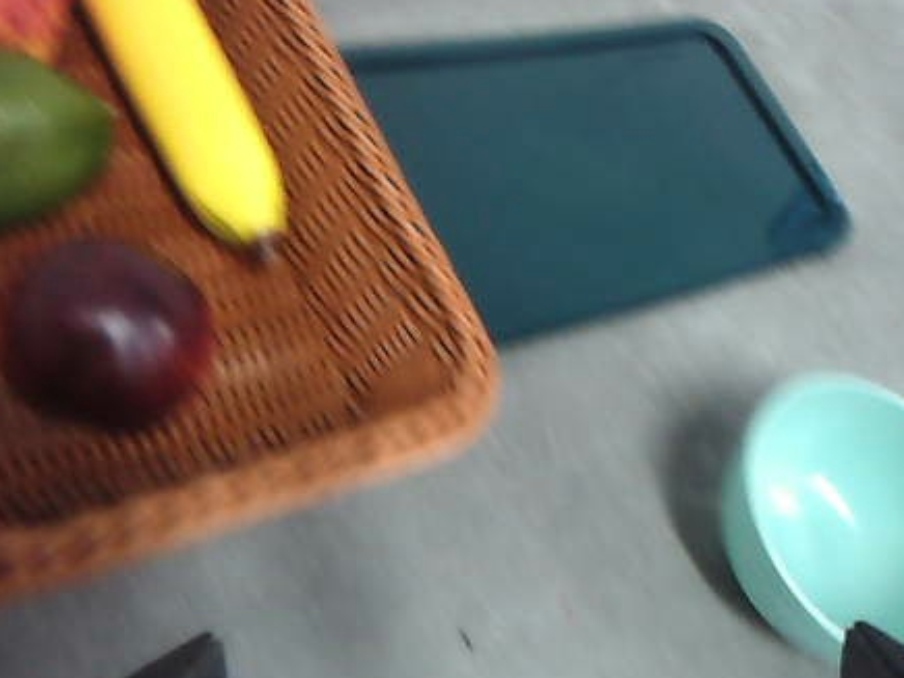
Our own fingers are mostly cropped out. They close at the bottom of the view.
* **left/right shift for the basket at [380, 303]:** 5.9 cm left
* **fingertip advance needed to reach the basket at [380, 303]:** 23.6 cm
